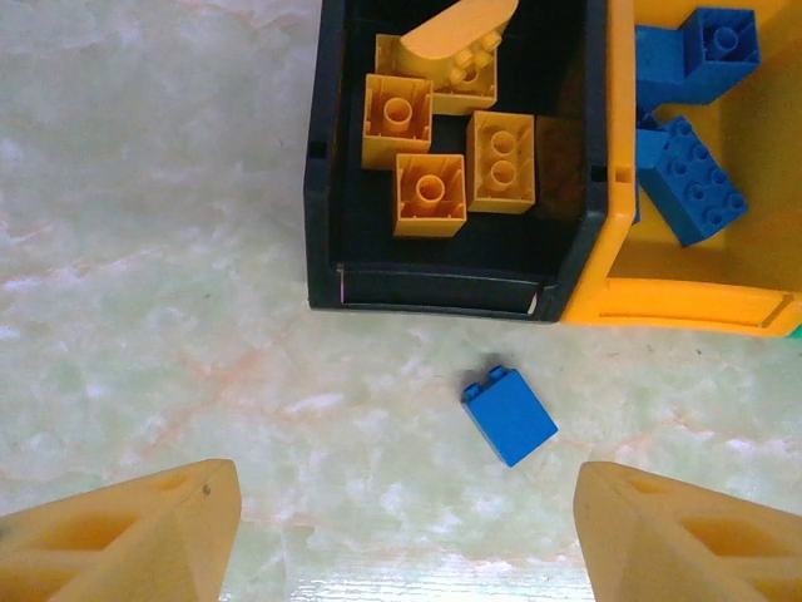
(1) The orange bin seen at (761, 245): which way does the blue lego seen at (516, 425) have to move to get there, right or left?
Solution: Right.
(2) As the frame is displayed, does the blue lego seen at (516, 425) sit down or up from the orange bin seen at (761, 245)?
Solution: Down.
